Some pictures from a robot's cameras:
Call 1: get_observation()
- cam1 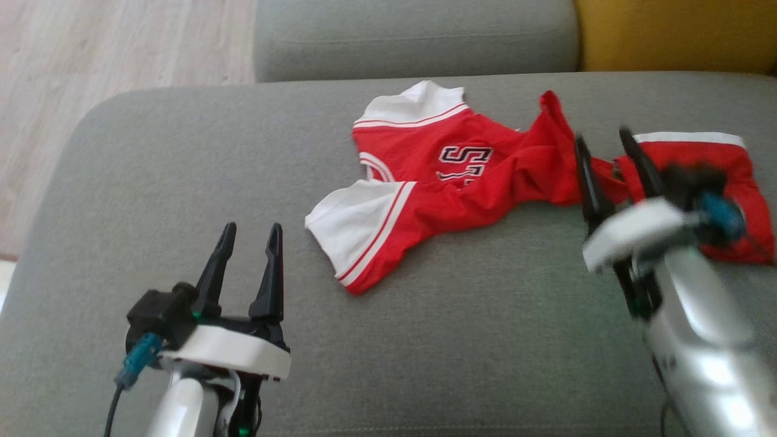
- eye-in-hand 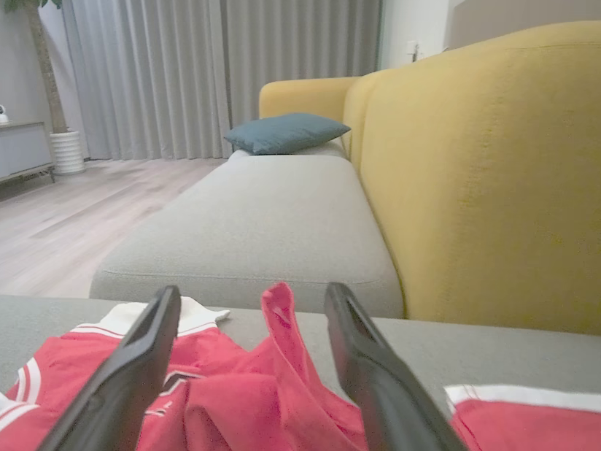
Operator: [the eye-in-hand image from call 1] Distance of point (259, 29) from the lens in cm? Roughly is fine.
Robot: 346 centimeters
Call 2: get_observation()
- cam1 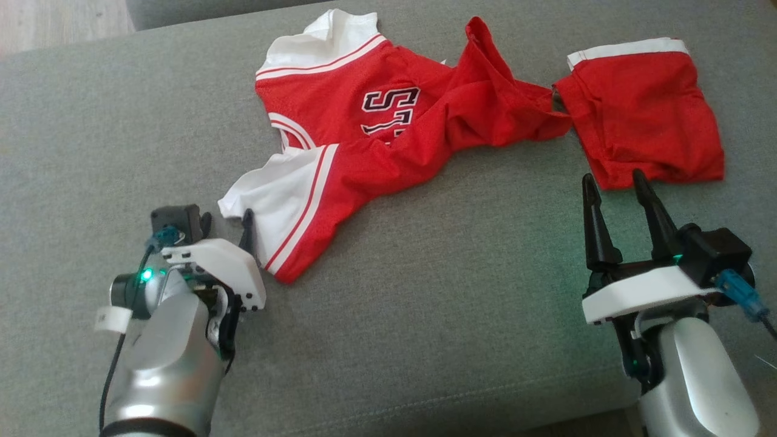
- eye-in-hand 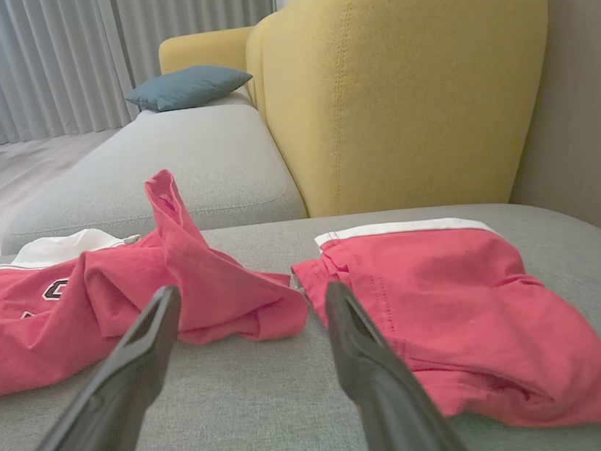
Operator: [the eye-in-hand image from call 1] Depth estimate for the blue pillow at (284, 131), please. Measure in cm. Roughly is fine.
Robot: 167 centimeters
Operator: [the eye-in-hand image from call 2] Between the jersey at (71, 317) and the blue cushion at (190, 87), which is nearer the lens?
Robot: the jersey
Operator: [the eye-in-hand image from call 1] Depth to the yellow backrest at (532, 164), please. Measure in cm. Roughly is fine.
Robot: 44 centimeters
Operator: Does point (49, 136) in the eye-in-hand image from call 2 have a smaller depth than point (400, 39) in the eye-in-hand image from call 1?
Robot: no
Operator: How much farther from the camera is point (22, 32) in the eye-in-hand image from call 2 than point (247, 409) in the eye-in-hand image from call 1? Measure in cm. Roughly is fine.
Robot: 283 centimeters
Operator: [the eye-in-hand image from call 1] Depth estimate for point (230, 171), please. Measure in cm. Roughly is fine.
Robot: 124 centimeters
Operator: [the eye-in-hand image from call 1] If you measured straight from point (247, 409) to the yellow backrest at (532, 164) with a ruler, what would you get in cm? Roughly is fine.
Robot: 41 centimeters
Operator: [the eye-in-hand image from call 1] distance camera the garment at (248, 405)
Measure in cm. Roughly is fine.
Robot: 20 centimeters
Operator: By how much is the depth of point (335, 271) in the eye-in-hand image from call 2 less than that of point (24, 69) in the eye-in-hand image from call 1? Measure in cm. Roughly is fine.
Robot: 264 centimeters
